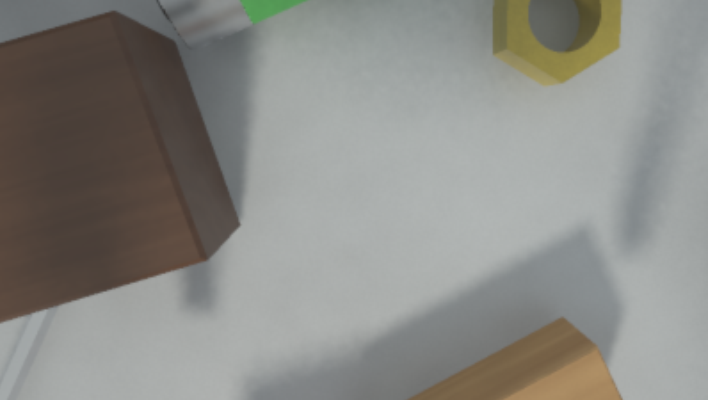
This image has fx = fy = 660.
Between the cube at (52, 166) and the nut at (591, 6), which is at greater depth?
Comparing the nut at (591, 6) and the cube at (52, 166), the more distant object is the nut.
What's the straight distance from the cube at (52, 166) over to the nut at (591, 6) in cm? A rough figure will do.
The cube at (52, 166) and the nut at (591, 6) sit about 12 centimeters from each other.
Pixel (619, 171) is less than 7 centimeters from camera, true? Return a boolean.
false
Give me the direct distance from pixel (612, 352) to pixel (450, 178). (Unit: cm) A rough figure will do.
The Euclidean distance from pixel (612, 352) to pixel (450, 178) measures 7 centimeters.
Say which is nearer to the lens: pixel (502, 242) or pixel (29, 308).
Of pixel (502, 242) and pixel (29, 308), the lower depth value goes to pixel (29, 308).
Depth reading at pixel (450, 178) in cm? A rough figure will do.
The camera's distance to pixel (450, 178) comes out to 16 centimeters.
